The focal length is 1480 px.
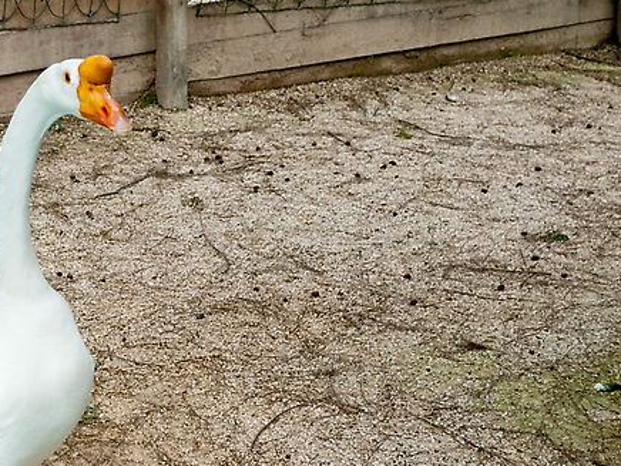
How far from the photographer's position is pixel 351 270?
5.74 metres

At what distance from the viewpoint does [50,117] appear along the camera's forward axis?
3.30 m

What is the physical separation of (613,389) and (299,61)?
349 centimetres

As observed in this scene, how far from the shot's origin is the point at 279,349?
16.6 feet

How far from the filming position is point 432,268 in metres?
5.78

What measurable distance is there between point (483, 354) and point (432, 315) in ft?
1.12

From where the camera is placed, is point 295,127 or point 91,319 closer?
point 91,319

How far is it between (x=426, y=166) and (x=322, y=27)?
1.33 m

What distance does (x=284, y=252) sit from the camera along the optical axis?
5889mm

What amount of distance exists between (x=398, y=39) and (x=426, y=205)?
1952mm

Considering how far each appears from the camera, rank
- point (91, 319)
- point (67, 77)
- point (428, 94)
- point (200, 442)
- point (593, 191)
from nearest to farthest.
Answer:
point (67, 77) → point (200, 442) → point (91, 319) → point (593, 191) → point (428, 94)

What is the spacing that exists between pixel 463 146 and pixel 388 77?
3.59 ft

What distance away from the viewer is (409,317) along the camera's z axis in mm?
5361

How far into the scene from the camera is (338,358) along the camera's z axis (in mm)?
5025

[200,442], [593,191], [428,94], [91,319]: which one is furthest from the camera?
[428,94]

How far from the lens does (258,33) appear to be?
771 cm

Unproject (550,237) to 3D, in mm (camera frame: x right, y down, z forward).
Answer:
(973, 17, 6123)

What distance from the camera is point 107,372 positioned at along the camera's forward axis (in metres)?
4.84

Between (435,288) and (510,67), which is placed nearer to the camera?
(435,288)

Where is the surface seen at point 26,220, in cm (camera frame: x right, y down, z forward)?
(-66, -3, 339)

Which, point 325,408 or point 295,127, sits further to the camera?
point 295,127

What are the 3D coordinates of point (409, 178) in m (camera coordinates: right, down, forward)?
(0.44, -0.24, 6.72)

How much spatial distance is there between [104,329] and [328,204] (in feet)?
5.10
